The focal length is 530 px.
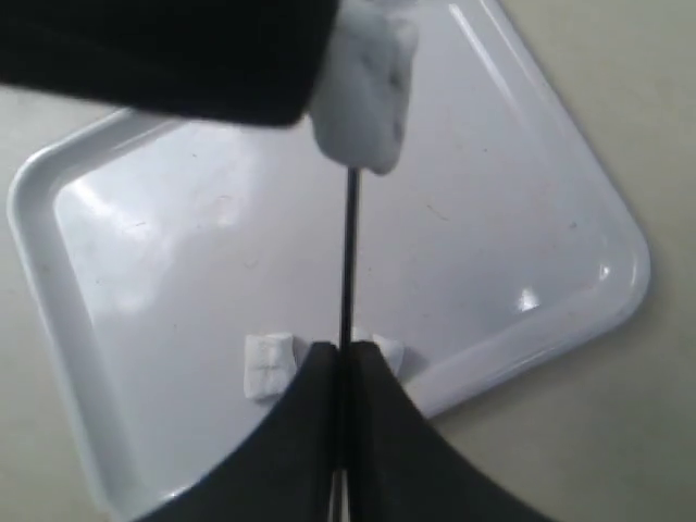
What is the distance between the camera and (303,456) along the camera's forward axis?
0.240 feet

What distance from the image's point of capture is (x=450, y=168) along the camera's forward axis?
0.251 metres

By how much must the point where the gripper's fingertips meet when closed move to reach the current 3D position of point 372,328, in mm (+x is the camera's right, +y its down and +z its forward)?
(12, 9, 122)

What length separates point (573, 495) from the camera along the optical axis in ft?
0.720

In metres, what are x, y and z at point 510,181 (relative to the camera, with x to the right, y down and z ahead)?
(0.075, -0.027, 0.246)

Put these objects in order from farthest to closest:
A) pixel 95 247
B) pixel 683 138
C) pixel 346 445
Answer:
pixel 95 247
pixel 683 138
pixel 346 445

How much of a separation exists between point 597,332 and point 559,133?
89 mm

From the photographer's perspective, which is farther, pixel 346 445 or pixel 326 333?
pixel 326 333

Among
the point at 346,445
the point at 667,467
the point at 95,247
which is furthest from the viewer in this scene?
the point at 95,247

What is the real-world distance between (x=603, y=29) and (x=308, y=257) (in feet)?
0.580

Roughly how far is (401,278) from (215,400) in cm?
10.2

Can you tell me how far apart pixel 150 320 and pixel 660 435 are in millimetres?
229

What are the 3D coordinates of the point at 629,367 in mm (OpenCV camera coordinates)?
(118, 53, 226)

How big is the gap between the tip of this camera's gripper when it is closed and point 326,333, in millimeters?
126

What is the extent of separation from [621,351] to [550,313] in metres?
0.032

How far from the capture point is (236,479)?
67mm

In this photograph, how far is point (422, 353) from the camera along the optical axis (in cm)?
23.7

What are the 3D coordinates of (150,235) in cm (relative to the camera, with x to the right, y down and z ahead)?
(-9.7, -0.2, 26.7)

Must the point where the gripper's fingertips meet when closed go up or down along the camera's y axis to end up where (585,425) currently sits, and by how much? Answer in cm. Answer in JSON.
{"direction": "down", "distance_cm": 4.5}

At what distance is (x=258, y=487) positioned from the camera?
65mm

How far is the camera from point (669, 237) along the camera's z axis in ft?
0.768

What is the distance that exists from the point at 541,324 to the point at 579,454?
54 millimetres

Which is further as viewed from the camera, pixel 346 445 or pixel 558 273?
pixel 558 273

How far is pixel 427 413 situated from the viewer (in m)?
0.227

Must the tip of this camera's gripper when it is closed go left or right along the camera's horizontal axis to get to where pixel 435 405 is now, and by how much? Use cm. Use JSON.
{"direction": "right", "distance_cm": 3.8}

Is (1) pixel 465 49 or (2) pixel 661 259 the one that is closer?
(2) pixel 661 259

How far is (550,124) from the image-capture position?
0.246 meters
